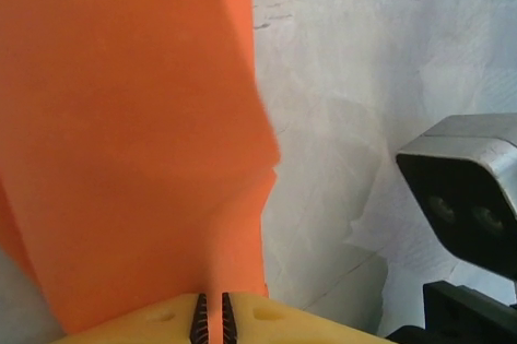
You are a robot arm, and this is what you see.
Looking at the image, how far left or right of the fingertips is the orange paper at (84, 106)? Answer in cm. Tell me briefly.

2.0 cm to the left, roughly.

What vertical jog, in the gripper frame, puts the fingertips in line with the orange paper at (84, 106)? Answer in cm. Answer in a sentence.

You need 4.9 cm up.

